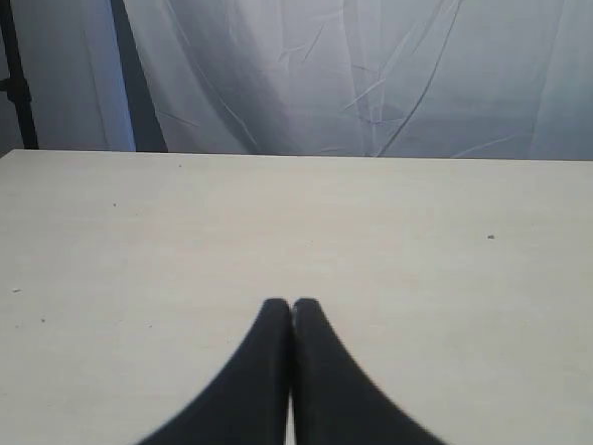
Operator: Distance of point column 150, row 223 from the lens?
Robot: 20.2 inches
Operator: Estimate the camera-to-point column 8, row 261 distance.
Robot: 17.9 inches
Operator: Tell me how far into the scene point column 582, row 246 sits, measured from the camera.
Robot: 19.7 inches
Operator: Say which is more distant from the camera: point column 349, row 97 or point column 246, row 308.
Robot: point column 349, row 97
